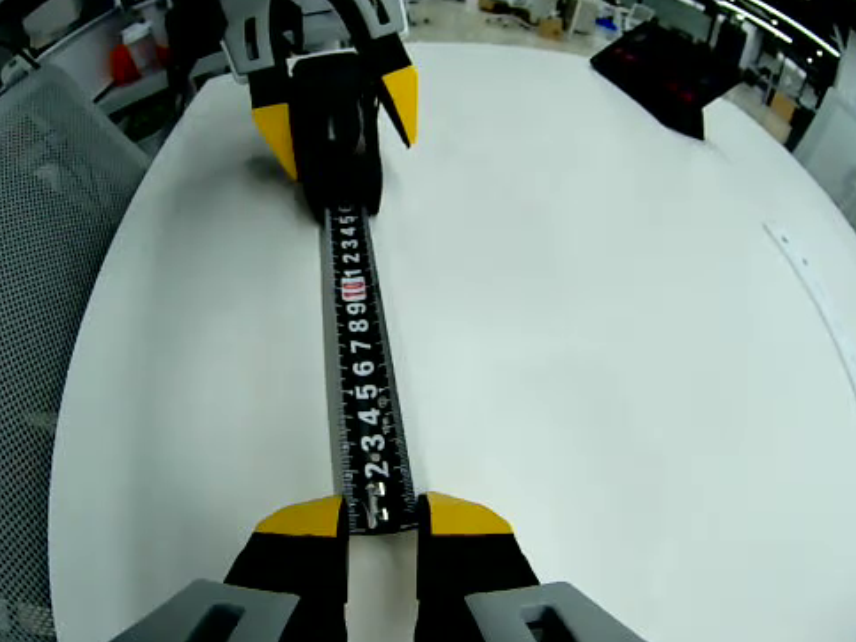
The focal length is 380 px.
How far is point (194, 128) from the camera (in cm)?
32.4
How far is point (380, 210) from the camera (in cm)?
21.7
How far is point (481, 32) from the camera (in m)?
2.74
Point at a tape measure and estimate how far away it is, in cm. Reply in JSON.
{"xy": [376, 488], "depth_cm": 11.7}
